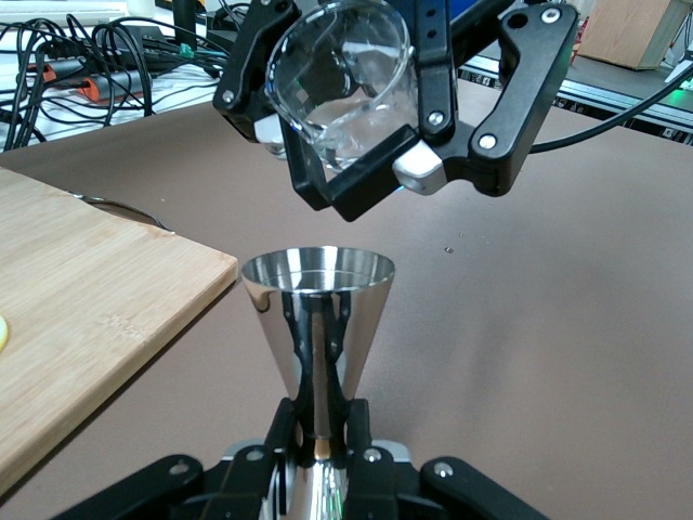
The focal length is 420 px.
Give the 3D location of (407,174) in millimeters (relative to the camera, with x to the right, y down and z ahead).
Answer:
(22, -35, 164)

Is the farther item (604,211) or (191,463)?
(604,211)

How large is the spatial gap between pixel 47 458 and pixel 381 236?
0.979ft

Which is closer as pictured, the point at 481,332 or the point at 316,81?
the point at 316,81

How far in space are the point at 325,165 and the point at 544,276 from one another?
0.994 feet

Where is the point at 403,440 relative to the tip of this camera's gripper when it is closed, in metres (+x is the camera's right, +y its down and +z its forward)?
(0.040, 0.037, 0.071)

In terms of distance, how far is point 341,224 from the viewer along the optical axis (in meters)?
0.414

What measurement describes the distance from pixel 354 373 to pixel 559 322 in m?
0.276

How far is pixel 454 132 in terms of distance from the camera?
0.159 meters

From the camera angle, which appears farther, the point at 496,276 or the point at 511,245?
the point at 511,245

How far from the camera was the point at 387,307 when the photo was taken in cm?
32.6

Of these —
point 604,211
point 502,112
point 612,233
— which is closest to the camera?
point 502,112

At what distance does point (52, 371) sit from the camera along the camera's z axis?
213mm

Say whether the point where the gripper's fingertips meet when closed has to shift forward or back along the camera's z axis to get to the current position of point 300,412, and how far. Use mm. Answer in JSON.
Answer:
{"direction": "back", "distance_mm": 30}

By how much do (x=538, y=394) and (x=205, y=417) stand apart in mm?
212

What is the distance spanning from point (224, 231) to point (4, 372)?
193 mm

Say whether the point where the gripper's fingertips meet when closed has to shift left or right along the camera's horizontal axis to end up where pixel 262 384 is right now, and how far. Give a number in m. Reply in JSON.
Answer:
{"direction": "left", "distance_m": 0.042}

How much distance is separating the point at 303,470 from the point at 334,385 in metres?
0.038

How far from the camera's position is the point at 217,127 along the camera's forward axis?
56.6 cm

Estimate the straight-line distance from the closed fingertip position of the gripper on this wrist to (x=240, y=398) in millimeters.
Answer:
93

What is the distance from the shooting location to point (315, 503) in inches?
5.25

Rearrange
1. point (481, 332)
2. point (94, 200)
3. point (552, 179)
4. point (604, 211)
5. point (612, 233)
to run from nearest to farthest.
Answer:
point (481, 332) < point (94, 200) < point (612, 233) < point (604, 211) < point (552, 179)

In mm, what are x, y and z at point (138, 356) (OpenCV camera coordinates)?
(-119, 52, 234)

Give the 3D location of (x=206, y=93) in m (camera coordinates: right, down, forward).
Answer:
(-0.236, -0.280, 0.684)

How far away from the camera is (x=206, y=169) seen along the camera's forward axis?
1.509 feet

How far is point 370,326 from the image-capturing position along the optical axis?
0.423 ft

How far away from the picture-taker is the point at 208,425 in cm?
22.3
